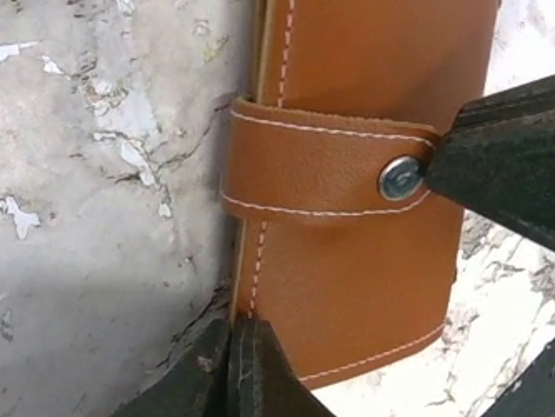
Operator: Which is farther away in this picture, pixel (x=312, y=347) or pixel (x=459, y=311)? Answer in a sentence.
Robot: I'd go with pixel (x=459, y=311).
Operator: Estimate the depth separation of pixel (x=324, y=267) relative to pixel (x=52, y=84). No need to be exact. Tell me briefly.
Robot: Around 0.04 metres deeper.
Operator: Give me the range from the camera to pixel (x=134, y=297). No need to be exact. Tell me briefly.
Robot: 0.14 metres, roughly.
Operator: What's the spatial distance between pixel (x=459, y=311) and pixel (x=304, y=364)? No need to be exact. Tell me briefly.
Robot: Best guess: 0.09 metres.
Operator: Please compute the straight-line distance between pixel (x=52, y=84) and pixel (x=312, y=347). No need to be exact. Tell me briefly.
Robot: Just about 0.08 metres.
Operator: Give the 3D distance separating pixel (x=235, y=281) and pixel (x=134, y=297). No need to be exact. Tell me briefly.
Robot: Just about 0.02 metres.
